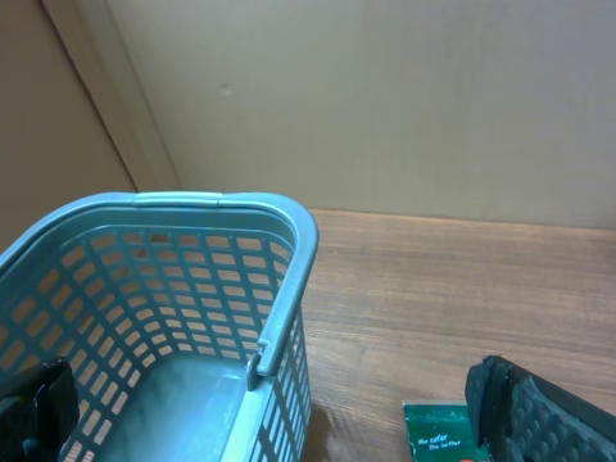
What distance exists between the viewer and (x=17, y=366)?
36.1 cm

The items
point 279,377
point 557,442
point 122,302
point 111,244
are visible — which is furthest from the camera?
point 122,302

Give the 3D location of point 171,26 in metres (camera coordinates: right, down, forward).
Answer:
(-0.224, -0.335, 0.665)

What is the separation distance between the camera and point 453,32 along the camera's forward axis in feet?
1.782

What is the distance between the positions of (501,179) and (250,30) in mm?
444

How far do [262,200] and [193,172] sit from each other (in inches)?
22.26

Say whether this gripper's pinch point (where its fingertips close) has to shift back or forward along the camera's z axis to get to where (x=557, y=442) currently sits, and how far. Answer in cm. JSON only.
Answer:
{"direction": "back", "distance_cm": 2.2}

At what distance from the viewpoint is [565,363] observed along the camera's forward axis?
1.657ft

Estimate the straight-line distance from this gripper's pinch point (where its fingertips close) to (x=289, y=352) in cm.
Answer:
19.5

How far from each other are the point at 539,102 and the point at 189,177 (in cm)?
65.4

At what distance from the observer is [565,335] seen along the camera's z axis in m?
0.532

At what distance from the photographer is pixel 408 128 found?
2.137 feet

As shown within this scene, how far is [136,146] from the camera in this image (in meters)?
0.784

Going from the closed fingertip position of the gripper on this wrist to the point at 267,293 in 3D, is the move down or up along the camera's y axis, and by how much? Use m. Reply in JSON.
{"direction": "down", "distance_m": 0.032}

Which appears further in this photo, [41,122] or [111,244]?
[41,122]

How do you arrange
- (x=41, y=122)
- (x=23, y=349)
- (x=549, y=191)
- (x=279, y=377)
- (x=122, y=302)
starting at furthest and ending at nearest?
1. (x=549, y=191)
2. (x=41, y=122)
3. (x=122, y=302)
4. (x=23, y=349)
5. (x=279, y=377)

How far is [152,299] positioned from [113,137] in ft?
1.251

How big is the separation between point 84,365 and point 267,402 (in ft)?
1.030

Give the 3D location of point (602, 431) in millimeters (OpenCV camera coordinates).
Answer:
(44, 30, 65)

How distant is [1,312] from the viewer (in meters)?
0.332

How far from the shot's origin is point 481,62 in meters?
0.556

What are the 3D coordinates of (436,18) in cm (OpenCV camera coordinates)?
(16.3, -27.0, 53.9)

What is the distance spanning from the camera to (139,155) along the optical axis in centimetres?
79.3

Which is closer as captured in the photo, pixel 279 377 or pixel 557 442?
pixel 557 442

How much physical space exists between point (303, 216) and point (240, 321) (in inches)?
7.98

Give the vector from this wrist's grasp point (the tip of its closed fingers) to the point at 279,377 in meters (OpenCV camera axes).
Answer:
(-0.010, 0.057, 0.161)

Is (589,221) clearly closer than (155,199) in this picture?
No
